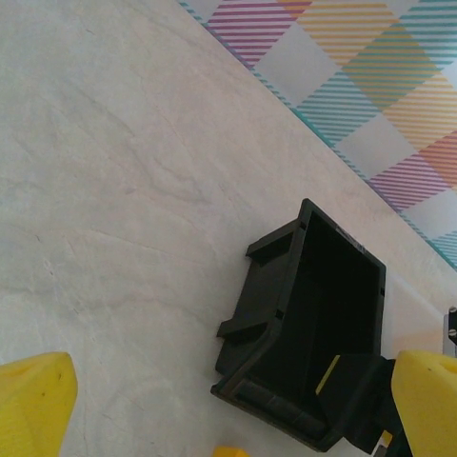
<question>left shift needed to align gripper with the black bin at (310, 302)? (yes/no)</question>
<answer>no</answer>
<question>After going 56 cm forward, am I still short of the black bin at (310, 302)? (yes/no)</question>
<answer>no</answer>
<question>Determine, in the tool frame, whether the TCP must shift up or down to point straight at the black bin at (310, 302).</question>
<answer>down</answer>
